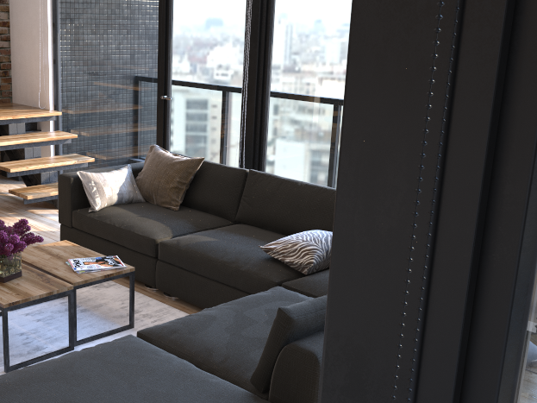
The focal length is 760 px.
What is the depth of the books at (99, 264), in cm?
411.2
